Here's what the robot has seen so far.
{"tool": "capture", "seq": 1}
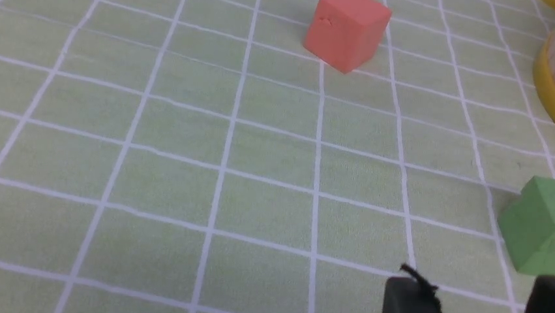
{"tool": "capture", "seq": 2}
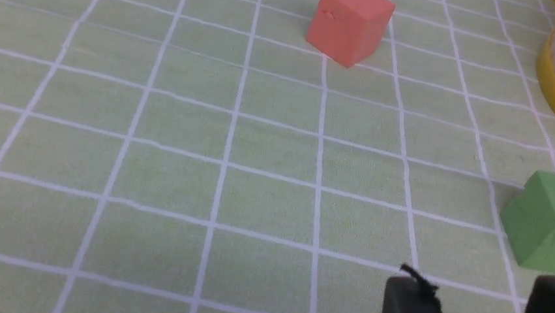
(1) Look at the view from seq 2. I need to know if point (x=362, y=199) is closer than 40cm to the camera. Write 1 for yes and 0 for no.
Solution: 1
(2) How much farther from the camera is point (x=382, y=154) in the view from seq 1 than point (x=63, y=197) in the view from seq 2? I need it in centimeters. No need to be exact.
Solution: 8
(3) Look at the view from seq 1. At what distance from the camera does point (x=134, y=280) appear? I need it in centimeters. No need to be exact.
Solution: 23
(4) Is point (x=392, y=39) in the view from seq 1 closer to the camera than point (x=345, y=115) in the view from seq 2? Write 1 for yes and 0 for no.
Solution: 0
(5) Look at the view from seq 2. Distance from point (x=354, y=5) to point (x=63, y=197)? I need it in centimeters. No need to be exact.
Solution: 20
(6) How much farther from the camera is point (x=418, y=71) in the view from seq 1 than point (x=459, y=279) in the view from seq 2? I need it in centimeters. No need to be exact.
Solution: 13
